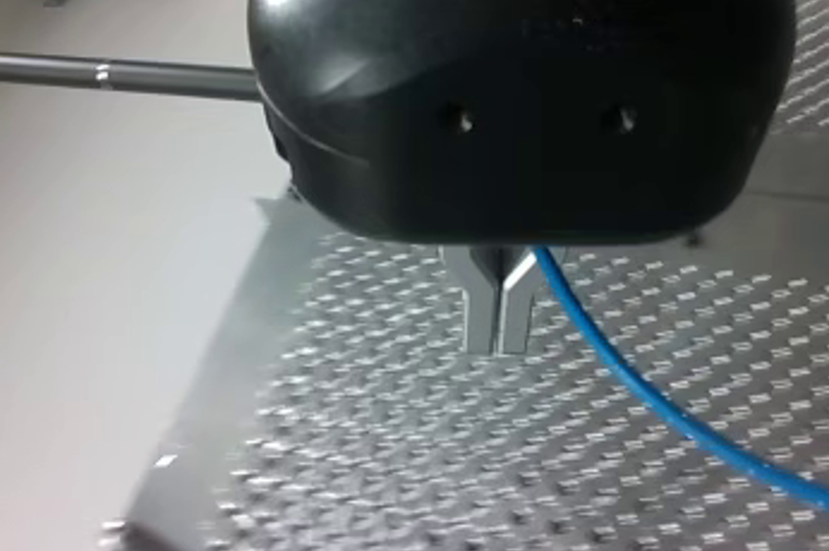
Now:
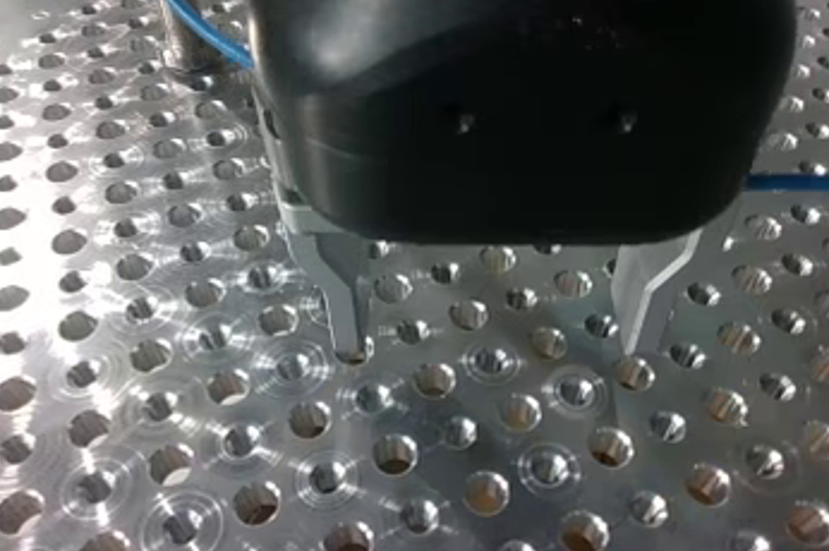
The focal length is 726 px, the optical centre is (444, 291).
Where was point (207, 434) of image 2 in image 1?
out of view
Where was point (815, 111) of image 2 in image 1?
out of view
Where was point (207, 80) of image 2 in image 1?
out of view
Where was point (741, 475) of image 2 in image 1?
out of view
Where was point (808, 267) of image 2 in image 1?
out of view
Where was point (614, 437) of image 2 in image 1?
out of view
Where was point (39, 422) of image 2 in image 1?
out of view
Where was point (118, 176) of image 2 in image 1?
out of view
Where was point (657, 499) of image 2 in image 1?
out of view
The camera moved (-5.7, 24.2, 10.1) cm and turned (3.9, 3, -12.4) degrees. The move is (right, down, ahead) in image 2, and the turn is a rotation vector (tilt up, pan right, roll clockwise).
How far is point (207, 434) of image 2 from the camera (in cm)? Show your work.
Match in image 1: out of view, so can't triangulate
Depth by eye ~ 15.3 cm
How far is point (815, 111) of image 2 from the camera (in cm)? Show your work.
Match in image 1: out of view, so can't triangulate
Depth by eye ~ 22.9 cm
